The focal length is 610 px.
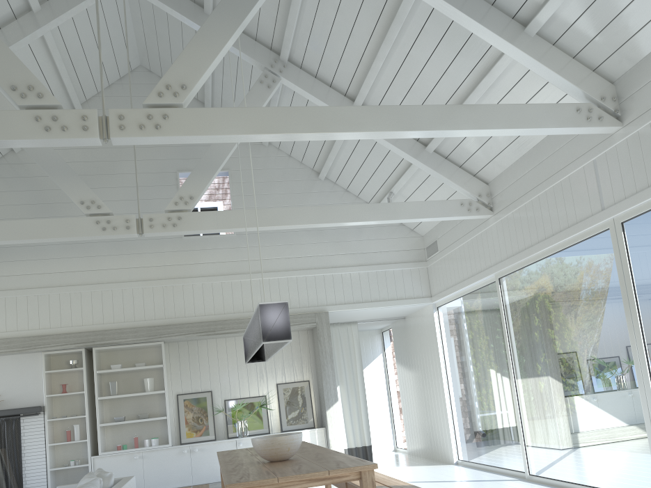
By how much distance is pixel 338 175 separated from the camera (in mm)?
9241

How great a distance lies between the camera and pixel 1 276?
8248 millimetres

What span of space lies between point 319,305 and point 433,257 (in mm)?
1839

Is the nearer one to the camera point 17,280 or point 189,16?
point 189,16

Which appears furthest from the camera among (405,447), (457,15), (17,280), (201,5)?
(405,447)

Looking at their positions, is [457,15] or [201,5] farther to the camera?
[201,5]

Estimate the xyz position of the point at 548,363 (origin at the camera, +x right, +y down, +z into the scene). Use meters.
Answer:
(2.33, 1.24, 6.28)

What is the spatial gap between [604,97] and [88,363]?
7079 millimetres

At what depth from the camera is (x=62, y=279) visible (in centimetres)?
839

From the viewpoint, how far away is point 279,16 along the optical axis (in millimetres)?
6742

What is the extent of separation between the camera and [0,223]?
622cm

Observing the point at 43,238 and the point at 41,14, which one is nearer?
the point at 43,238

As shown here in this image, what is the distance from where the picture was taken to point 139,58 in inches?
364

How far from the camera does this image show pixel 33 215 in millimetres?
8546

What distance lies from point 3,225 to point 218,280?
314 centimetres

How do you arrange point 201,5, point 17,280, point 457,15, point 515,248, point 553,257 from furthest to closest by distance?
point 17,280 → point 201,5 → point 515,248 → point 553,257 → point 457,15

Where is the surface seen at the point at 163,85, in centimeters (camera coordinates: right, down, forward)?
(-113, -110, 444)

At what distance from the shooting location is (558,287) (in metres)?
6.10

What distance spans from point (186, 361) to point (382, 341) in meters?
4.66

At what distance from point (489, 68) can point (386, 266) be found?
159 inches

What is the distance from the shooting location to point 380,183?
346 inches

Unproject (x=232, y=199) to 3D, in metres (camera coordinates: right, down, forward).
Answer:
(-1.36, -0.64, 9.14)

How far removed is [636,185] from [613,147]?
44cm
